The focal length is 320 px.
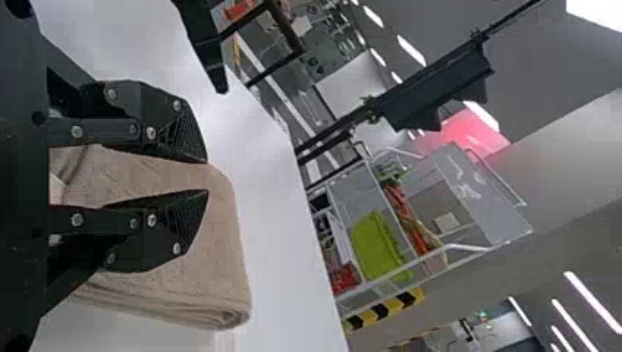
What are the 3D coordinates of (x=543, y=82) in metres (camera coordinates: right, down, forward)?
(2.494, -1.006, 3.456)

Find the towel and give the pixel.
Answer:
[228,241]

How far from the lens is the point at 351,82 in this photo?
7.309 m

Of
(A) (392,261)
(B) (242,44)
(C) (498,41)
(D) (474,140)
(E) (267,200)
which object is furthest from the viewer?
(B) (242,44)

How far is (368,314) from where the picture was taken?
2.131 m

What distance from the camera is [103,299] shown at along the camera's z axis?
0.676ft

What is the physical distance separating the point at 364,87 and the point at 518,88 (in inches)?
144.59

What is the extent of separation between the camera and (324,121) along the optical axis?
292.03 inches

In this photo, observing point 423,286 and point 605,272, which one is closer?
point 423,286

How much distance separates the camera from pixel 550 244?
197.5cm

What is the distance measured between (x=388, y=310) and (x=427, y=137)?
147.6 centimetres

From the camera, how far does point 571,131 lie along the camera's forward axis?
212.1cm

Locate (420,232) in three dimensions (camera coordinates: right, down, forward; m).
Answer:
(0.498, 0.276, 1.517)

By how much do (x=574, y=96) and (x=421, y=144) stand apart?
1.798 metres

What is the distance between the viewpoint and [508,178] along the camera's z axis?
2147mm

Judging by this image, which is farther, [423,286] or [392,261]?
[423,286]

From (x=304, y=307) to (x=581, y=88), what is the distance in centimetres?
374.9

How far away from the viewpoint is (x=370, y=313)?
2.122 meters
